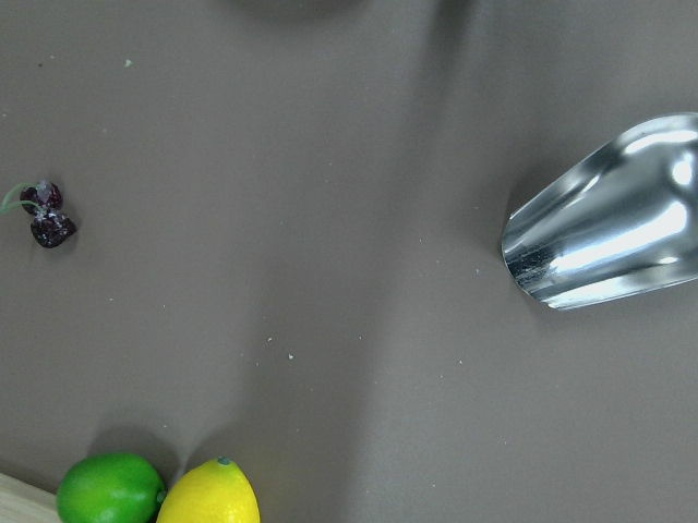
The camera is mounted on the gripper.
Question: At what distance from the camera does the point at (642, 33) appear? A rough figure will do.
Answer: About 13 inches.

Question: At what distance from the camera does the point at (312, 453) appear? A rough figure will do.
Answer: About 14 inches.

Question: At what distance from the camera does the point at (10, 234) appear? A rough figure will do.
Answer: About 15 inches.

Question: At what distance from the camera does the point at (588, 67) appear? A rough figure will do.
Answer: About 13 inches.

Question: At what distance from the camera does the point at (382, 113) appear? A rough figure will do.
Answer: About 14 inches.

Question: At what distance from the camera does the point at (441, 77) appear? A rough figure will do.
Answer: About 14 inches.

